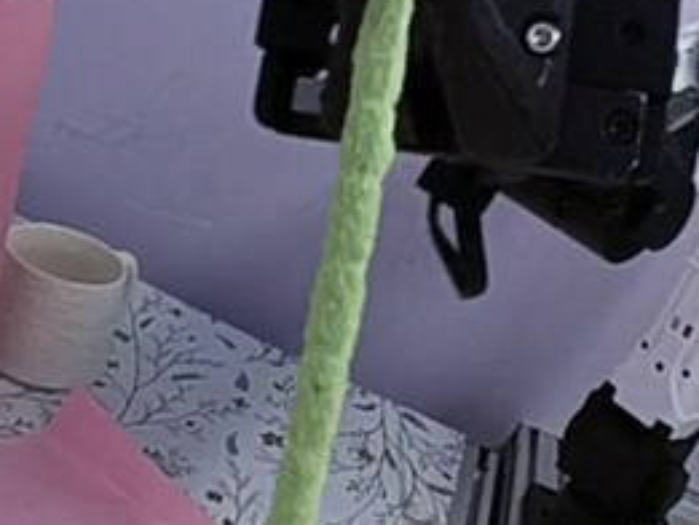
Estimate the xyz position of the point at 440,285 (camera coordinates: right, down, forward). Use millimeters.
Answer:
(83, 21, 838)

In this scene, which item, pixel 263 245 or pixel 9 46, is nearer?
pixel 9 46

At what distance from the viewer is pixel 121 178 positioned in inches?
34.55

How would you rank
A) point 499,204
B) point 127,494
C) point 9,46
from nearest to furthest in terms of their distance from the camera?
point 9,46, point 127,494, point 499,204

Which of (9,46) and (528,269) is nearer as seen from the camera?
(9,46)

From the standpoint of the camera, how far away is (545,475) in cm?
77.7

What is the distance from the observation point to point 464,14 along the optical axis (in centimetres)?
15.0

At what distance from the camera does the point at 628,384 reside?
0.583m

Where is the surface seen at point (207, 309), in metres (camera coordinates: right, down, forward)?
(-0.139, 0.047, 0.892)

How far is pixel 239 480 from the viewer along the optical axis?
0.609m

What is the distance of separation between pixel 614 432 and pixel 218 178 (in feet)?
1.473

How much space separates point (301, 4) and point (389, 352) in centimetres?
66.0

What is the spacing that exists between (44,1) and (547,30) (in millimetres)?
330

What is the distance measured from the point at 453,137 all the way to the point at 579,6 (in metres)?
0.052

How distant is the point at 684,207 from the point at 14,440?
1.364 feet

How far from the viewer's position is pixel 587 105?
0.198 m

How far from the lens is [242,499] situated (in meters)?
0.589

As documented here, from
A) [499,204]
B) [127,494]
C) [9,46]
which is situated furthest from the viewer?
[499,204]

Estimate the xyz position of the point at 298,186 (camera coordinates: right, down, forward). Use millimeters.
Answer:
(-47, -70, 840)

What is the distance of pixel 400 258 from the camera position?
0.839 metres

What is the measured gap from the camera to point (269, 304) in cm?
87.7

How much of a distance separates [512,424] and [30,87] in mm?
575
